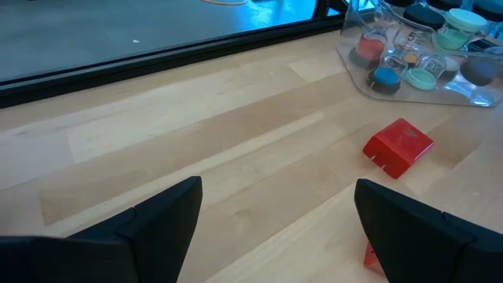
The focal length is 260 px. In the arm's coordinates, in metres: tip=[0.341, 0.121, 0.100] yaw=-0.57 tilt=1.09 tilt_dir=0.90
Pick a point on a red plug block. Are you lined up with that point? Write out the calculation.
Red plug block: at (397, 145)
Where the gripper would land, going straight down: (240, 264)
Error right in the picture: about 0.153 m
Error up in the picture: about 0.112 m
Picture right, in the arm's axes = (cos(yaw), sin(yaw)) = (cos(-0.57), sin(-0.57)) = (0.842, -0.540)
Picture up, in the arm's axes = (-sin(yaw), cos(yaw)) = (0.540, 0.842)
Move = error right * picture right + error up * picture up = 0.153 * (0.842, -0.540) + 0.112 * (0.540, 0.842) = (0.189, 0.012) m
New position = tip + move = (0.341, 0.121) + (0.189, 0.012) = (0.530, 0.133) m
Distance to move = sqrt(0.189^2 + 0.012^2) = 0.189 m
Lined up (within 0.02 m)? 0.189 >= 0.02, so no
